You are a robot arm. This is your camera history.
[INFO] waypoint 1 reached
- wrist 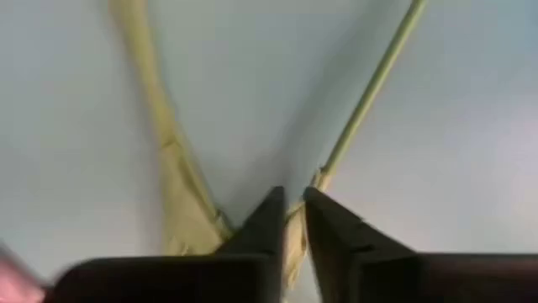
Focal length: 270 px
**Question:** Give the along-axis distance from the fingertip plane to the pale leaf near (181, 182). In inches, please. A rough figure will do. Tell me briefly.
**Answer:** Approx. 1 in.

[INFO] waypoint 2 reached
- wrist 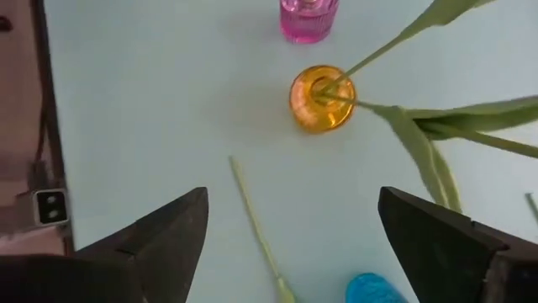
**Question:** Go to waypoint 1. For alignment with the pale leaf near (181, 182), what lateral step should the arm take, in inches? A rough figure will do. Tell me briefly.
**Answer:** That's 2 in left.

